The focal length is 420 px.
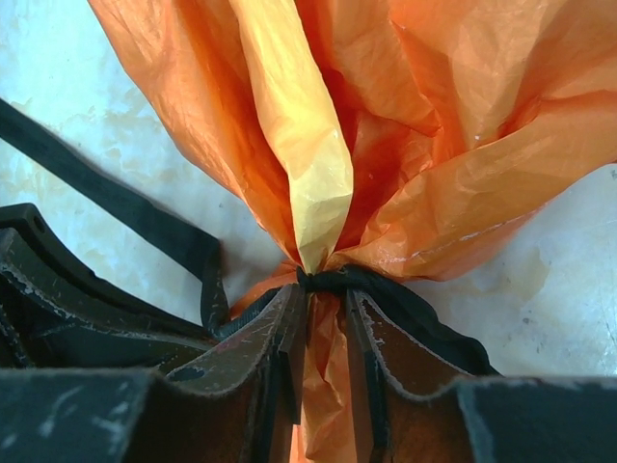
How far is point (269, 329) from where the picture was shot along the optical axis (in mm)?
99

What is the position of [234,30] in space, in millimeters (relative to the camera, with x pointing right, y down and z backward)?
(-24, -65, -137)

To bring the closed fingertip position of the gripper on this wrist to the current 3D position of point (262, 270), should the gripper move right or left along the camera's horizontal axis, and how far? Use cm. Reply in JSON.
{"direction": "left", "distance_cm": 2.9}

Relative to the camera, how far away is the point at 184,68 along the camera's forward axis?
5.23 inches

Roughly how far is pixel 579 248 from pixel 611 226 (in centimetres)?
1.3

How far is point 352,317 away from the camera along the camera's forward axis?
4.66 inches

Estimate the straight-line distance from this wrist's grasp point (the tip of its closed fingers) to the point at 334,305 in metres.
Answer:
0.007

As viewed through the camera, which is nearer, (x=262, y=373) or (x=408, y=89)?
(x=262, y=373)

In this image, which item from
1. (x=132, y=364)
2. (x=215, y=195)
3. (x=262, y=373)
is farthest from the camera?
(x=215, y=195)

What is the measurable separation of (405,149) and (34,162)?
0.290 meters

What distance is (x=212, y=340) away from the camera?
7.74 inches

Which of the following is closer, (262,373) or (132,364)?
(262,373)

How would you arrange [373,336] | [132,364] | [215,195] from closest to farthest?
[373,336]
[132,364]
[215,195]

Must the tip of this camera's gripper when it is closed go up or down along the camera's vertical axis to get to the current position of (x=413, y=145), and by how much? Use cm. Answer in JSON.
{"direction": "up", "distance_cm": 5.1}

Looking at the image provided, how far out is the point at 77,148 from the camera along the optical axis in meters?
0.288

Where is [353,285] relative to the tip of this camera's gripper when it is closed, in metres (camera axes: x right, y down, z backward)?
(0.009, -0.003, 0.010)

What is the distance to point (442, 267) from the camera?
0.128m

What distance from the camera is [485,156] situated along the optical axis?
0.101m

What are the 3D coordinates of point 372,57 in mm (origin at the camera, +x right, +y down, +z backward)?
(19, -51, -120)

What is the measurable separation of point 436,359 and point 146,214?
0.218m

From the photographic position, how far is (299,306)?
12.7 centimetres

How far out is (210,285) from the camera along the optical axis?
0.208m

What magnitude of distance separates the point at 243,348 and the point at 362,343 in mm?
27

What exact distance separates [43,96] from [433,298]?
300 mm

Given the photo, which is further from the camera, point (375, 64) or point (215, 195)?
point (215, 195)

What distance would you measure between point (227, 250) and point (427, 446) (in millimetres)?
191

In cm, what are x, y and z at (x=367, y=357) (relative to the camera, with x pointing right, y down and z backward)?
(1.2, 2.6, -8.5)
